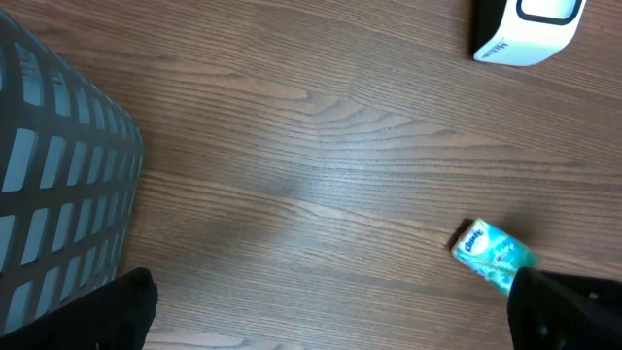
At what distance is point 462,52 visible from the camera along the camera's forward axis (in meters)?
0.385

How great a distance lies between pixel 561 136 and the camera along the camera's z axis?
406 mm

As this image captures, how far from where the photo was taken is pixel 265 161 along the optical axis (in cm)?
35.1

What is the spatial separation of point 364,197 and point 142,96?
0.876ft

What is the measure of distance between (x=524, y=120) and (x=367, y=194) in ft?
0.745

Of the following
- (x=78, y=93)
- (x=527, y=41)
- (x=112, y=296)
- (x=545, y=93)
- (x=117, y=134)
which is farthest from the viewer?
(x=545, y=93)

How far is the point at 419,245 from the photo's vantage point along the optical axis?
37.8 cm

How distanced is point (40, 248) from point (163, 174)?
0.187 m

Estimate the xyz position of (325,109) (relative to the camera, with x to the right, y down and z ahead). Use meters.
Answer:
(0.015, -0.076, 0.361)

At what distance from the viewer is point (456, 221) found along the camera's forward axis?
38.5cm

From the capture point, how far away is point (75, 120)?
0.530ft

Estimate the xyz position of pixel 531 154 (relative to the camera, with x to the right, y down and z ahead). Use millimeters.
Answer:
(279, -28, 400)

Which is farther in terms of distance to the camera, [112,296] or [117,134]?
[117,134]

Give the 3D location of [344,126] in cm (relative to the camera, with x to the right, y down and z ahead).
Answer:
(3.7, -5.6, 36.4)

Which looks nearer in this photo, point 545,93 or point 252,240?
point 252,240

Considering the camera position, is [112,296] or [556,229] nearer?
[112,296]

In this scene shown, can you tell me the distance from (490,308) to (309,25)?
0.407 metres

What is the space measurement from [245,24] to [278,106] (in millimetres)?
97

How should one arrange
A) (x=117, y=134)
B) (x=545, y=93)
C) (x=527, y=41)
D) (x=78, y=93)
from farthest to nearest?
(x=545, y=93) > (x=527, y=41) > (x=117, y=134) > (x=78, y=93)

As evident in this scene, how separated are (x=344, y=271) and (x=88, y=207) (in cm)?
26.1

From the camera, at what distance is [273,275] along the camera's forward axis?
0.353 m

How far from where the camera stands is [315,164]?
359 millimetres

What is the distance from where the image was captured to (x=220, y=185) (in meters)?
0.344
